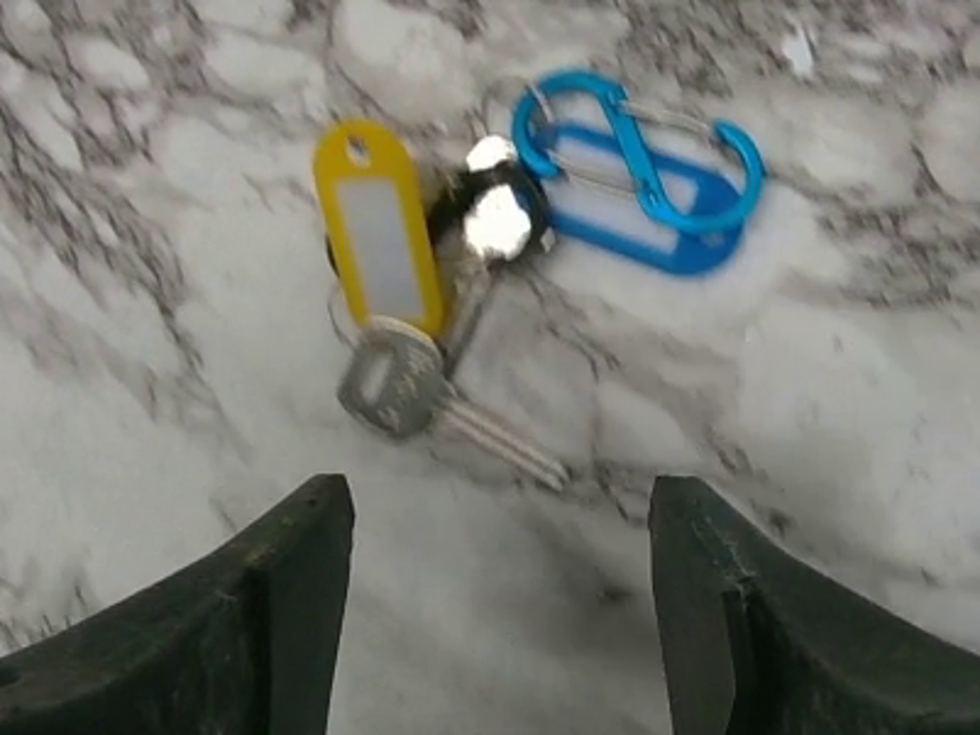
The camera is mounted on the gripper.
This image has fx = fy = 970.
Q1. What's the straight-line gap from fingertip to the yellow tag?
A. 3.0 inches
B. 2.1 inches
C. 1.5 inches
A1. A

